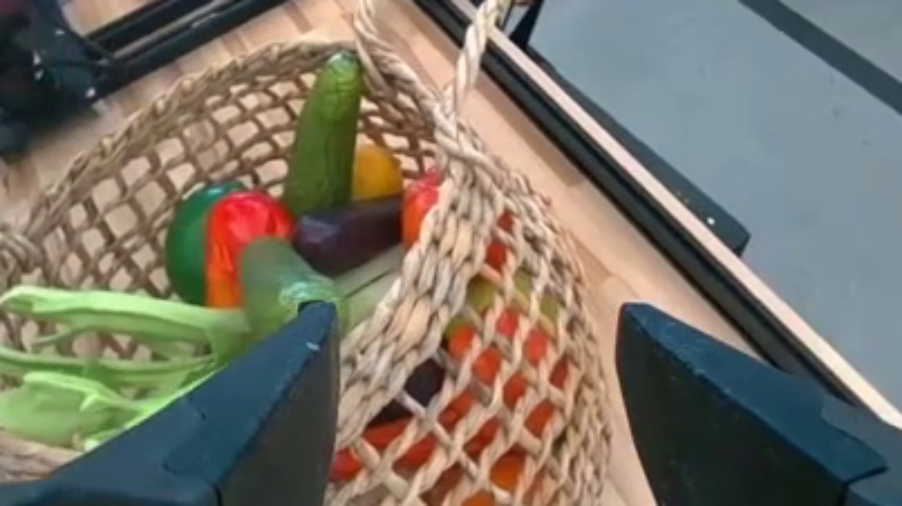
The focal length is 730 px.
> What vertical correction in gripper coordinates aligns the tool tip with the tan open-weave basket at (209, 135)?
down: 7.0 cm
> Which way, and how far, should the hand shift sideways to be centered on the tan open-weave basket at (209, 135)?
left: 14.9 cm
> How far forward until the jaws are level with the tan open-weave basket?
36.9 cm
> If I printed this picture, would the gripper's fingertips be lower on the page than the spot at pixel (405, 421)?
no
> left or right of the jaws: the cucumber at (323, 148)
left
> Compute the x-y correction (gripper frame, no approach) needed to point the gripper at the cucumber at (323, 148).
left: 6.7 cm, down: 6.5 cm
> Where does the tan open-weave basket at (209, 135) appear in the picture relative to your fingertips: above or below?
above
